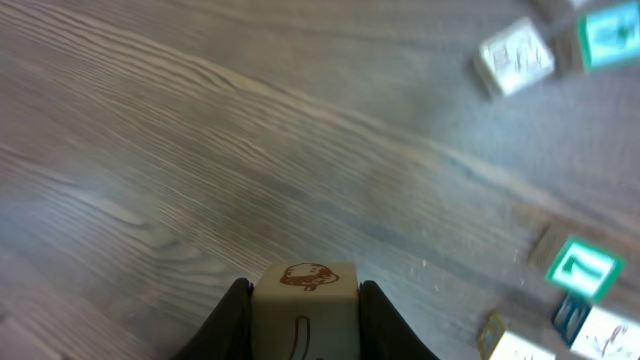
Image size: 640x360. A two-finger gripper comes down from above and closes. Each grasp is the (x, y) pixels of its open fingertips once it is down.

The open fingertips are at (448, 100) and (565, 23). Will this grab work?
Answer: No

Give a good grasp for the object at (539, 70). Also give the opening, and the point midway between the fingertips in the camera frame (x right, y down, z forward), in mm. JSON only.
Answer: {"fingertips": [[478, 16], [533, 119]], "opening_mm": 74, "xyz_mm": [119, -70, 203]}

